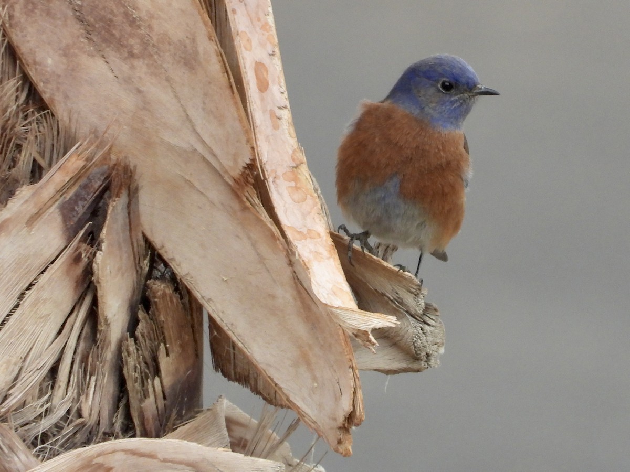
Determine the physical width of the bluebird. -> Roughly 0.06 m.
